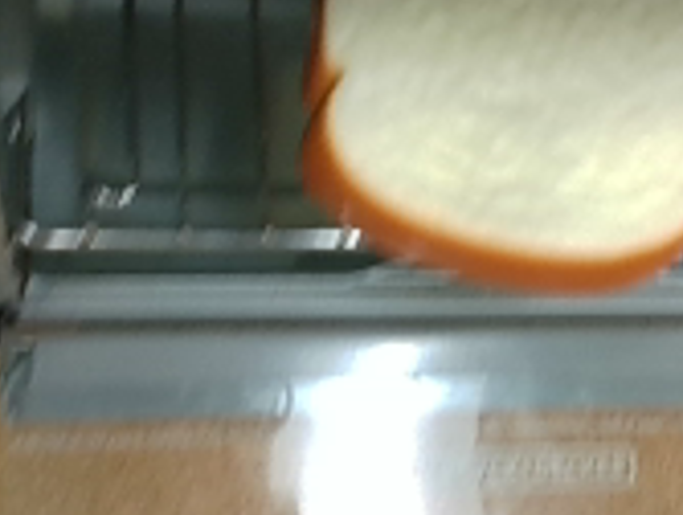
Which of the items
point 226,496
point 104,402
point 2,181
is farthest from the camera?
point 226,496

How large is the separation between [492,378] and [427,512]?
6.2 cm

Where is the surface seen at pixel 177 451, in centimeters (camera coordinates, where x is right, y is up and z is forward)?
(-5.1, -6.1, 39.4)

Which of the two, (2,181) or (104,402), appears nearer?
(2,181)

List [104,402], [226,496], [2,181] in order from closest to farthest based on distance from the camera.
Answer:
[2,181] → [104,402] → [226,496]

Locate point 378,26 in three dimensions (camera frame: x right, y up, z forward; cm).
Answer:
(0.8, 5.1, 27.7)

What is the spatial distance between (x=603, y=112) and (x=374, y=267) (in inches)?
3.14

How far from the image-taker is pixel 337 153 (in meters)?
0.269

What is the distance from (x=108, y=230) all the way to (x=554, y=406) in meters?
0.149

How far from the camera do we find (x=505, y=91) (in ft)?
0.911

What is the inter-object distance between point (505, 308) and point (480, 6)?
92mm

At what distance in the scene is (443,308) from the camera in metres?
0.337

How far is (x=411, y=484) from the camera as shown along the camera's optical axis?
39.5 cm

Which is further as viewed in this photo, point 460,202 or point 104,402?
point 104,402

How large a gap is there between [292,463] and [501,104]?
0.161 metres

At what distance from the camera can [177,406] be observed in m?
0.333

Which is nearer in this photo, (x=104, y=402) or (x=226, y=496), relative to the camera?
(x=104, y=402)

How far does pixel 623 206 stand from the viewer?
27.4cm

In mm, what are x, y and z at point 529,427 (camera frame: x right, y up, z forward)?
(58, -52, 381)

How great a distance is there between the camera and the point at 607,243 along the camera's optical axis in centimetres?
27.1

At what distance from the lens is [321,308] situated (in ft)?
1.083

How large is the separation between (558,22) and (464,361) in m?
0.108

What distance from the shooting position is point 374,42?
0.276 meters
